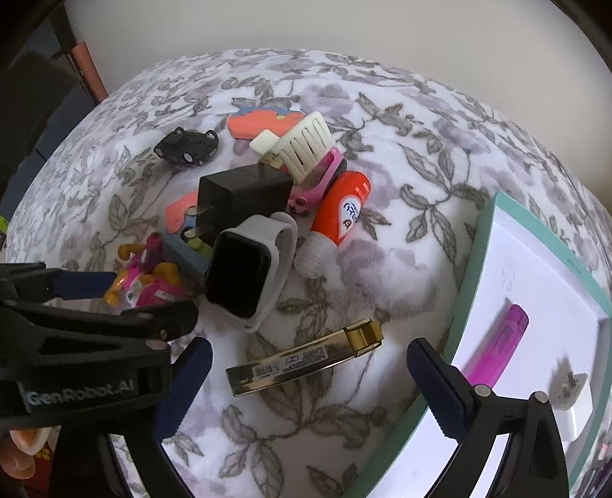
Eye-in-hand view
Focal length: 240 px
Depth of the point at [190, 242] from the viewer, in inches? Around 5.7 in
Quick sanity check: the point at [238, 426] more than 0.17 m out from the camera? No
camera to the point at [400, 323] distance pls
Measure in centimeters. Around 13.0 cm
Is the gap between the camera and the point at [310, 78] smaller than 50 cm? Yes
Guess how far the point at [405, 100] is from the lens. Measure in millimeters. Around 232 mm
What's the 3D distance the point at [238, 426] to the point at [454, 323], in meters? Around 0.137 m
